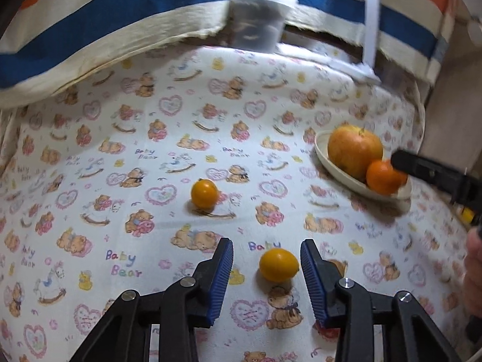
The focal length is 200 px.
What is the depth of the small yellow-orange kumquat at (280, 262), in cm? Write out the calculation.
Real span ≈ 2.9 cm
Edges: (264, 279), (291, 252)
Span in pixels = √((291 − 264)² + (279 − 252)²) = 38 px
Depth = focal length × real span / span in pixels = 200 × 2.9 / 38 = 15.3 cm
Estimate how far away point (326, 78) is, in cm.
29.9
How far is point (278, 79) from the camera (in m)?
0.28
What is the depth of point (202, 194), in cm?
18.8
